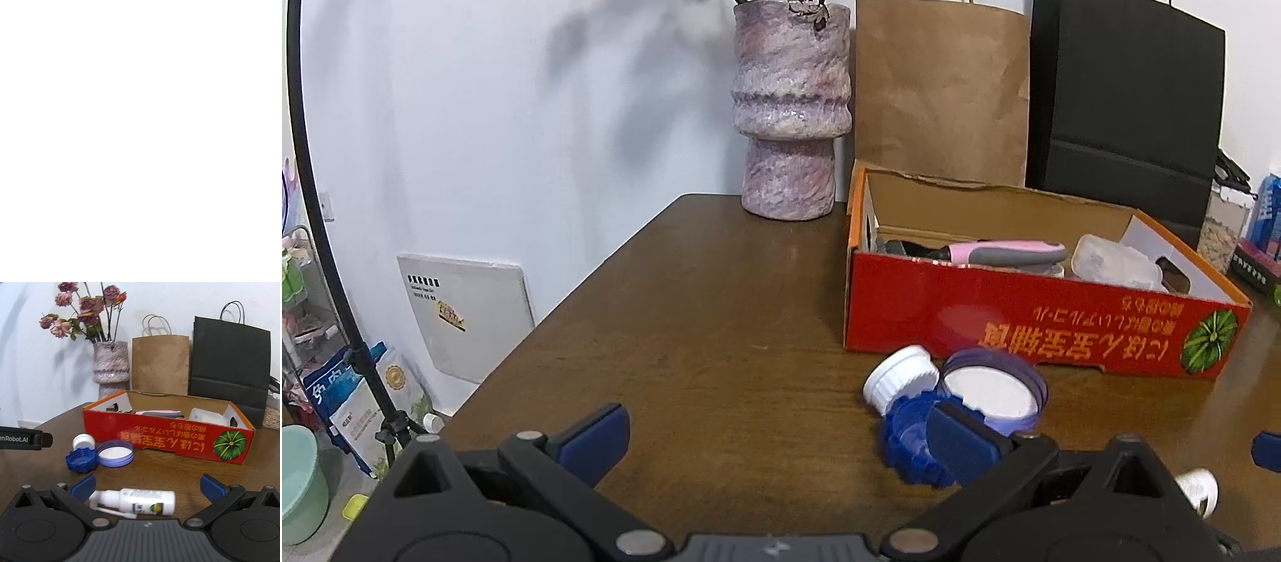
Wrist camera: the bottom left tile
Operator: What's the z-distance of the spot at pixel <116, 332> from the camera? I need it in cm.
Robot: 58.2 centimeters.
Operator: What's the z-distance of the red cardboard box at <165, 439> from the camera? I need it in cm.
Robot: 27.9 centimeters.
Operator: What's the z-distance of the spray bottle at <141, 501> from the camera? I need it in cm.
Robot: 15.7 centimeters.
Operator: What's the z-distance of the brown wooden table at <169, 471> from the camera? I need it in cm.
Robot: 24.2 centimeters.
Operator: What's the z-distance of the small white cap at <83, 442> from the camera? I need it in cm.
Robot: 26.7 centimeters.
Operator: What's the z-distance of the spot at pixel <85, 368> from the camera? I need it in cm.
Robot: 68.3 centimeters.
